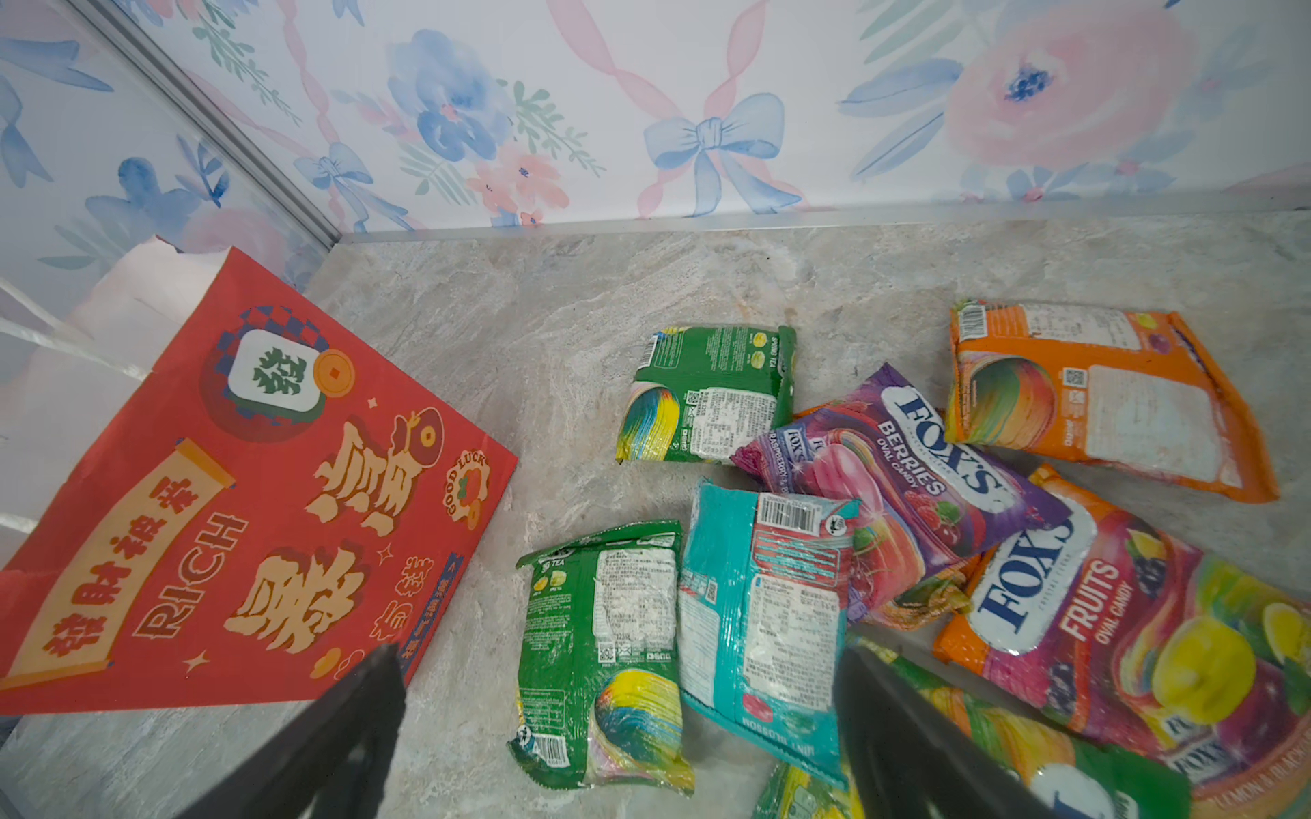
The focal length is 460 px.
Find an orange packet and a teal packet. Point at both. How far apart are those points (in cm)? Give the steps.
Orange packet: pixel (1090, 385), depth ≈ 29.1 cm
Teal packet: pixel (767, 558), depth ≈ 27.6 cm
Gap in the image plane ≈ 23.2 cm
Depth gap = 29.1 − 27.6 = 1.5 cm
Straight-line distance = √(gap in the image plane² + depth gap²) = √(23.2² + 1.5²) = 23.2 cm
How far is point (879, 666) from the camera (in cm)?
8.1
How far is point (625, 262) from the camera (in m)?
0.53
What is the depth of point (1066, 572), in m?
0.26
